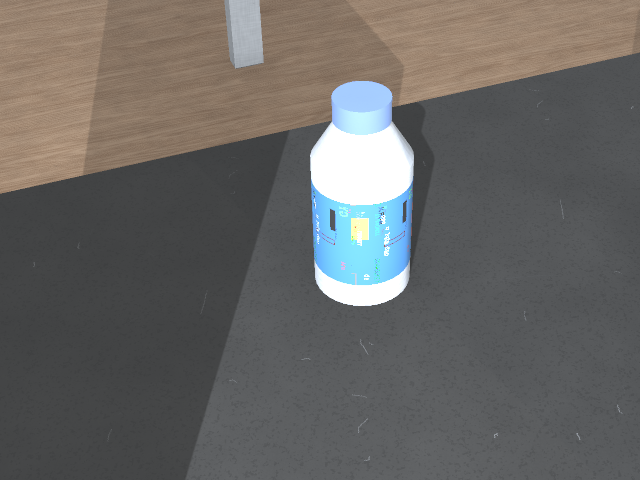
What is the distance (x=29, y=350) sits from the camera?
522mm

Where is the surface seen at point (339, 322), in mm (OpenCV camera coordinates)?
(10, 44, 532)

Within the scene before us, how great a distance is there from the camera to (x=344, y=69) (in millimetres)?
2110

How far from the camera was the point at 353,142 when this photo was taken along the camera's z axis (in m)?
0.49

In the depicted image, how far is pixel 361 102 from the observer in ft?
1.59

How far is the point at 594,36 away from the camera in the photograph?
2193mm

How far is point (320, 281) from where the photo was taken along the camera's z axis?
1.800 feet

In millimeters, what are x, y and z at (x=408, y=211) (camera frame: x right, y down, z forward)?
(46, -15, 519)

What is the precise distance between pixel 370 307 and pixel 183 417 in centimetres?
12.1

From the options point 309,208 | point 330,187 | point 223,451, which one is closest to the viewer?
point 223,451

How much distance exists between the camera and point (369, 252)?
0.52 m

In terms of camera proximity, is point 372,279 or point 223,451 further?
point 372,279

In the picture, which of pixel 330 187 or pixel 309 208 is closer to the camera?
pixel 330 187

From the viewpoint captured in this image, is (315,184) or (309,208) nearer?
(315,184)

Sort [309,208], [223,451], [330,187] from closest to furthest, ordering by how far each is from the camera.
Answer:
[223,451] → [330,187] → [309,208]

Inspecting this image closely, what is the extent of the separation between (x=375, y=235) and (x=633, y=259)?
0.16 m

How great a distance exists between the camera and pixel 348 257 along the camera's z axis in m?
0.52

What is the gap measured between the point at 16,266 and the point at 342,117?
222mm

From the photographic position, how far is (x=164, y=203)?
2.031 ft

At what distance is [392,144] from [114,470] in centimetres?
20.6

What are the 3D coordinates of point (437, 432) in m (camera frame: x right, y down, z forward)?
(0.056, 0.092, 0.472)

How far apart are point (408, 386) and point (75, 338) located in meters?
0.18

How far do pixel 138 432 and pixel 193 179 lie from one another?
208 mm
